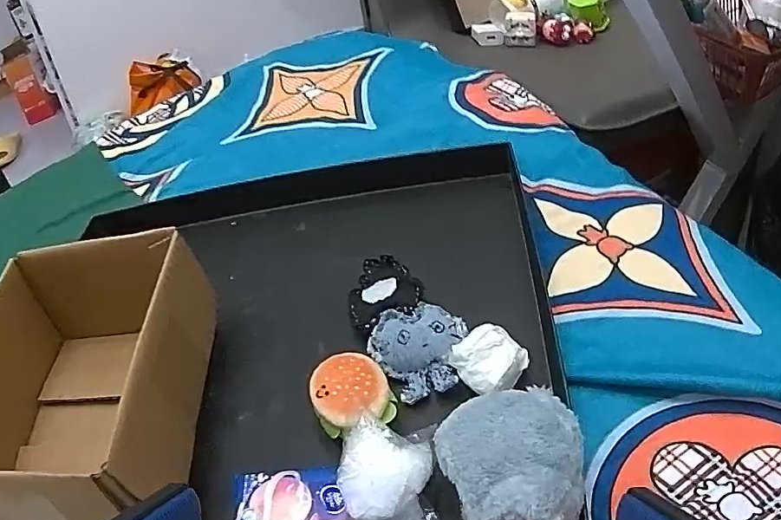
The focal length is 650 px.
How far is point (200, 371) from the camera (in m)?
0.41
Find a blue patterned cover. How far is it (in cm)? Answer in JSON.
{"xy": [723, 393], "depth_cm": 37.3}
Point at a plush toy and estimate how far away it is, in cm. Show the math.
Pixel: (506, 449)
Edge pixels: (456, 489), (582, 445)
Size in the image = √((582 − 456)² + (489 − 445)²) = 133 px
Real size ≈ 6.5 cm
Depth = focal length × real size / size in the image = 650 × 6.5 / 133 = 31.8 cm
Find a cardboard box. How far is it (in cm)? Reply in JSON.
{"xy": [68, 410], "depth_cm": 43.3}
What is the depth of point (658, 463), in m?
0.36
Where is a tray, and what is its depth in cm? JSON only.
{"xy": [284, 249], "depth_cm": 52.4}
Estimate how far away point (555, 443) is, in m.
0.30
